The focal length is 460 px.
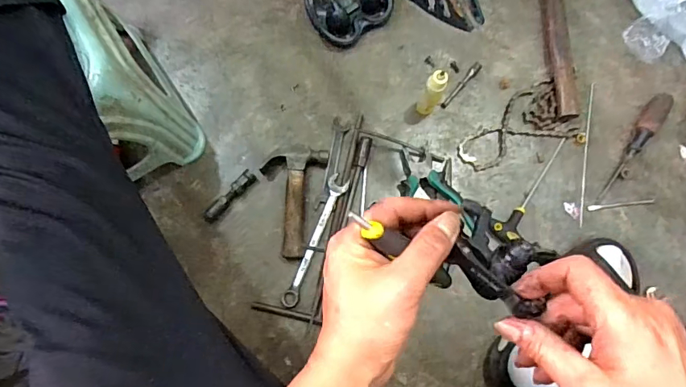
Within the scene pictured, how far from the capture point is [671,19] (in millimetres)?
782

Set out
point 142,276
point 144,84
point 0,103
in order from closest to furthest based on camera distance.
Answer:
point 142,276 < point 0,103 < point 144,84

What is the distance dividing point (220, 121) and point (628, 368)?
656 millimetres

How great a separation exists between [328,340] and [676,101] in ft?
2.55

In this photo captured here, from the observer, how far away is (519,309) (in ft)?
0.98

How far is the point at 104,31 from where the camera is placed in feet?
1.86

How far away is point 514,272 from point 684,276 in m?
0.57

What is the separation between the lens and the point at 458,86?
0.77 metres

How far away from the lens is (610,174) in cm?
74.1

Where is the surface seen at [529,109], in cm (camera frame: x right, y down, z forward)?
(31.0, -14.0, 75.8)

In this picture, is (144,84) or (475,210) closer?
(475,210)

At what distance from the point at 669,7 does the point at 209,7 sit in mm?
782

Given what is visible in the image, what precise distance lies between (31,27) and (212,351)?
0.40 metres

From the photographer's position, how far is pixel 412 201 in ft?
1.06

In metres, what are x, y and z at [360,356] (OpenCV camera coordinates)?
(0.011, 0.102, 0.284)

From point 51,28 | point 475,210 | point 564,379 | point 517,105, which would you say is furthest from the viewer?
point 517,105

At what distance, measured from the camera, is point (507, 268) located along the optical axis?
310 mm

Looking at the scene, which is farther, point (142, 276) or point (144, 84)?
point (144, 84)

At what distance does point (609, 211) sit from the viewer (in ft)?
2.36

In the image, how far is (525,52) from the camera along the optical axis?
2.568 ft

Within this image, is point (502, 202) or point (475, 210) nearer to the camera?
point (475, 210)

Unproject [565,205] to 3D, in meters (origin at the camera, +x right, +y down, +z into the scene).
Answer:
(0.356, 0.020, 0.729)

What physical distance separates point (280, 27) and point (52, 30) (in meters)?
0.37
